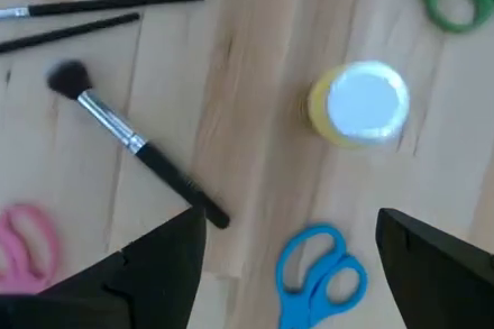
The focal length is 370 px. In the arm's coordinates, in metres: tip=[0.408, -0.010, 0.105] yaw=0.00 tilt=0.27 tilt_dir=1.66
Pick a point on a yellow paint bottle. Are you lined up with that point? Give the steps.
Yellow paint bottle: pixel (359, 98)
Going straight down, the gripper lands at: (280, 173)
Gap right in the image: about 0.021 m
Gap up in the image: about 0.037 m
Image right, in the arm's axes = (cos(yaw), sin(yaw)) = (cos(0.00), sin(0.00)) = (1.000, 0.000)
Image up, in the arm's axes = (-sin(yaw), cos(yaw)) = (0.000, 1.000)
Move = gap right * image right + gap up * image up = 0.021 * (1.000, 0.000) + 0.037 * (0.000, 1.000) = (0.021, 0.037) m
Goal = tip + move = (0.408, -0.010) + (0.021, 0.037) = (0.429, 0.027) m
Length of the move = sqrt(0.021^2 + 0.037^2) = 0.043 m
Lined up (within 0.02 m)? 0.043 >= 0.02, so no
